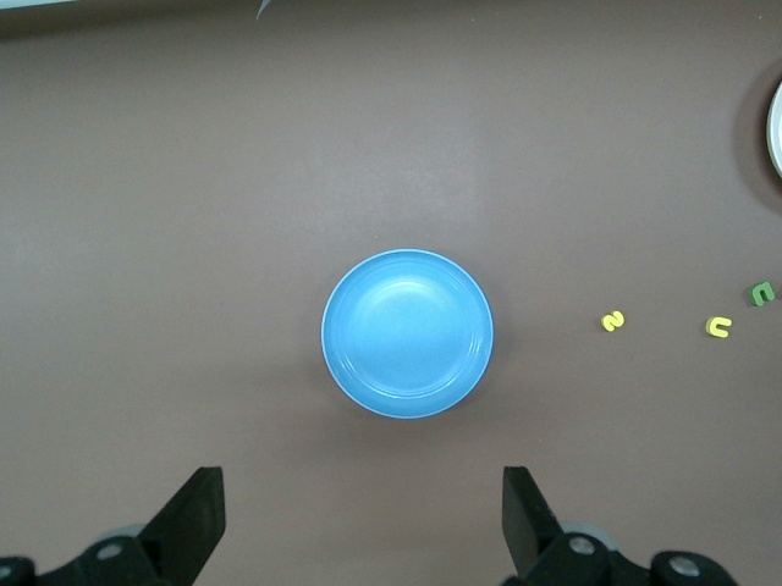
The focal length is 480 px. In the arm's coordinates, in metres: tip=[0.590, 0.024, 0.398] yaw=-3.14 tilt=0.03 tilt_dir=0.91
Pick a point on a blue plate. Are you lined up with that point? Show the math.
Blue plate: pixel (408, 330)
Where the gripper would land: (392, 314)
Error right in the picture ≈ 0.020 m
Error up in the picture ≈ -0.019 m
Picture right, in the arm's axes = (cos(yaw), sin(yaw)) = (cos(-3.14), sin(-3.14)) = (-1.000, -0.002)
Picture up, in the arm's axes = (-sin(yaw), cos(yaw)) = (0.002, -1.000)
Move = error right × picture right + error up × picture up = 0.020 × (-1.000, -0.002) + (-0.019) × (0.002, -1.000) = (-0.020, 0.019) m
Target = tip + move = (0.590, 0.024) + (-0.020, 0.019) = (0.570, 0.043) m
Length of the move = √((-0.020)² + 0.019²) = 0.028 m
Lined up (within 0.02 m)? 0.028 ≥ 0.02, so no
